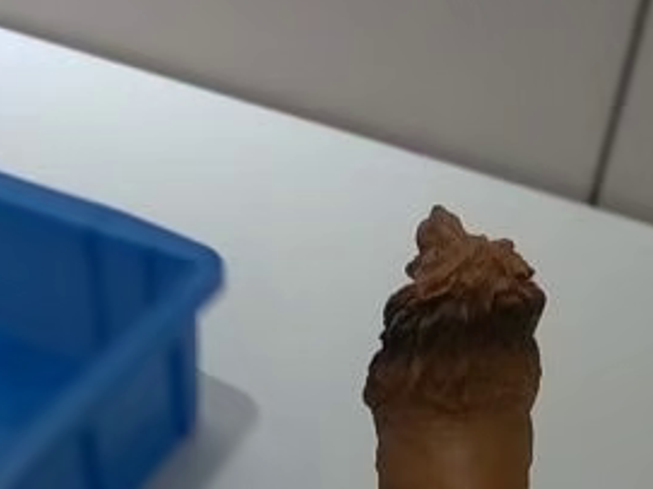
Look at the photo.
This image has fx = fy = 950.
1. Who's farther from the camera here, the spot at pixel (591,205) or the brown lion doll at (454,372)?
The spot at pixel (591,205)
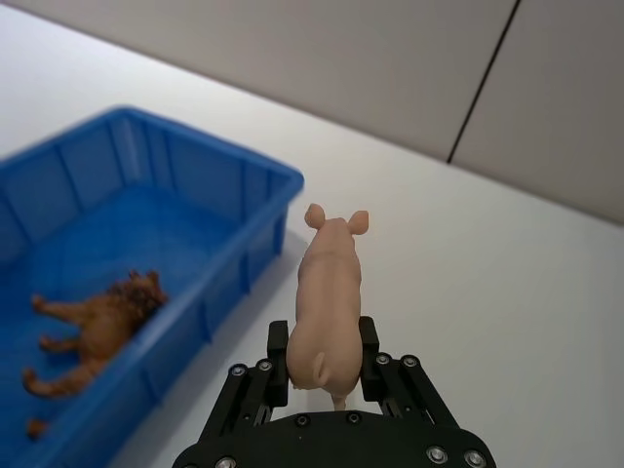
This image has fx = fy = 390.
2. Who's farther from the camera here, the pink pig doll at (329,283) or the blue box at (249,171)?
The blue box
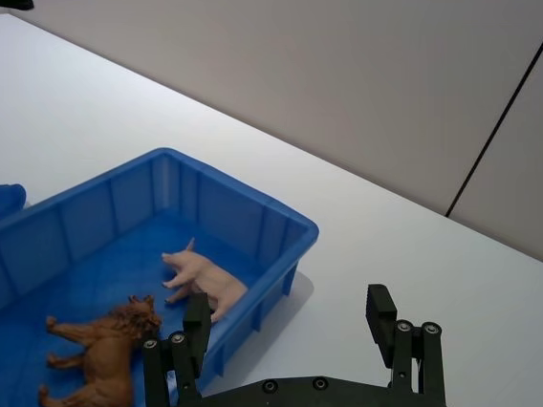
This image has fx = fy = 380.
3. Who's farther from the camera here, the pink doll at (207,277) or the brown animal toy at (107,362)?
The pink doll
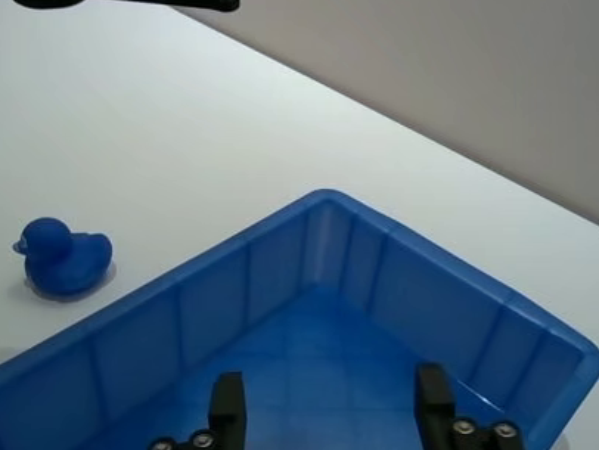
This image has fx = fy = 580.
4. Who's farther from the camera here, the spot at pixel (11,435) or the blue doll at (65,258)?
The blue doll at (65,258)
